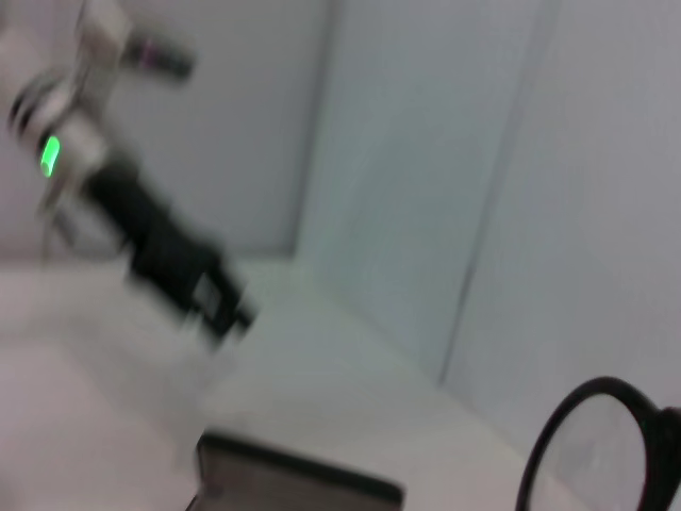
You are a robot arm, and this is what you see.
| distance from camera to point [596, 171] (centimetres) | 59.3 |
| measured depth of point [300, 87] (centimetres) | 102.9 |
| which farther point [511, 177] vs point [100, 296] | point [100, 296] |
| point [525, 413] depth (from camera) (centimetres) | 67.8 |
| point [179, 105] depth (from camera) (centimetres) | 93.5 |
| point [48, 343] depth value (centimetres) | 75.1 |
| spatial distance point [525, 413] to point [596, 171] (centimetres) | 25.9 |
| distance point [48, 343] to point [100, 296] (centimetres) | 14.5 |
